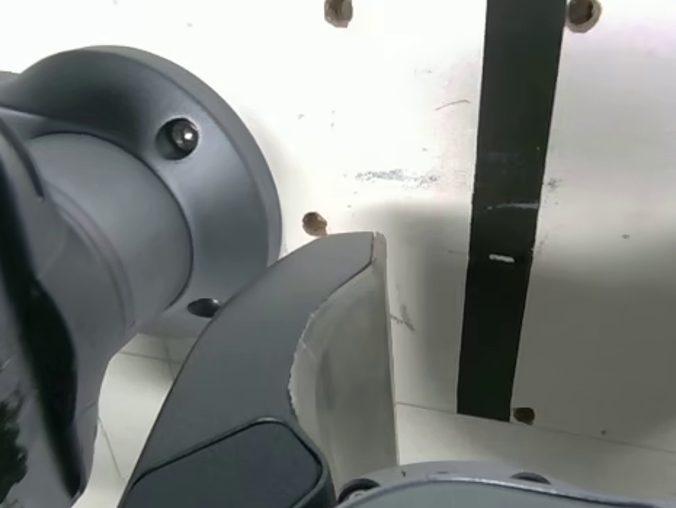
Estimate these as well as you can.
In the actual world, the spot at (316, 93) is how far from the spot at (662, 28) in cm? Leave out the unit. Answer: 9.4
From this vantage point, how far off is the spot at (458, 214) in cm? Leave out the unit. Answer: 17.7
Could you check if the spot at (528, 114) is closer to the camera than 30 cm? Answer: Yes.
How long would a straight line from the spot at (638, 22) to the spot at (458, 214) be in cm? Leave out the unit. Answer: 7.0
